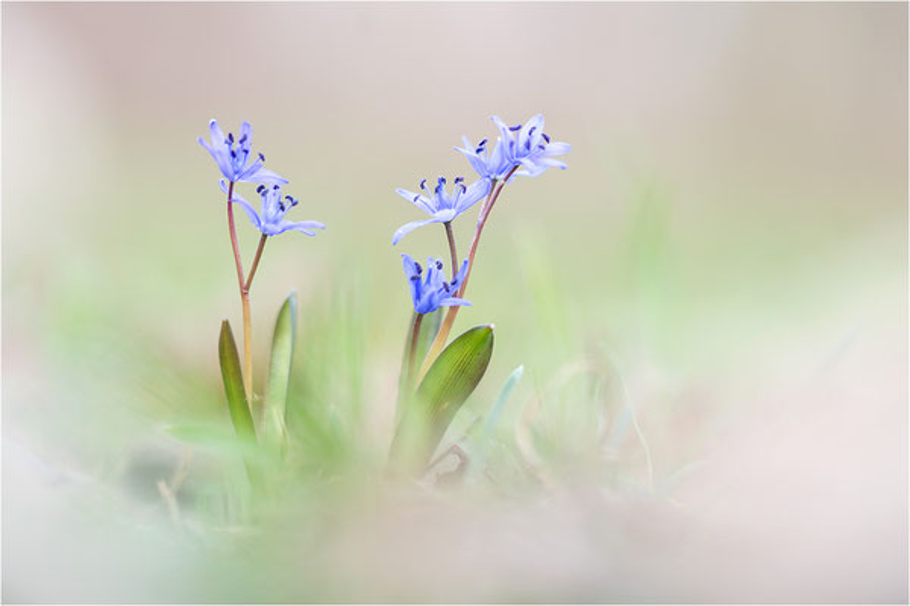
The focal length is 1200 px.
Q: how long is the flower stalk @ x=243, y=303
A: The overall length of the flower stalk @ x=243, y=303 works out to 7.2 centimetres.
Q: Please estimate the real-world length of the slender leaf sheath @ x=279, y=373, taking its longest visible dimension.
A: At its longest, the slender leaf sheath @ x=279, y=373 measures roughly 5.0 centimetres.
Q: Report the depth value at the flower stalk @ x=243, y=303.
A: Looking through the camera, the flower stalk @ x=243, y=303 is about 37.9 centimetres away.
